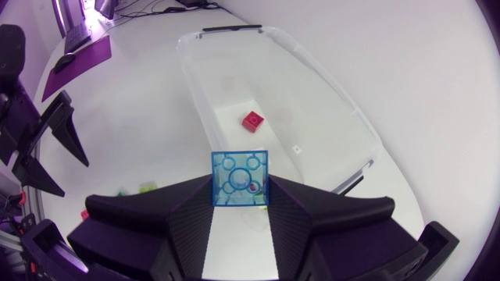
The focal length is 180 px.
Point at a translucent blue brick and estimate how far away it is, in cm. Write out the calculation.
Pixel: (240, 180)
Endpoints: (239, 151), (240, 205)
Size in the image = √((240 − 239)² + (205 − 151)²) = 54 px
Physical size ≈ 3.1 cm
Depth = focal length × physical size / size in the image = 180 × 3.1 / 54 = 10.3 cm
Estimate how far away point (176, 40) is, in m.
0.535
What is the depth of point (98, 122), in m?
0.322
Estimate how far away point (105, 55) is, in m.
0.458
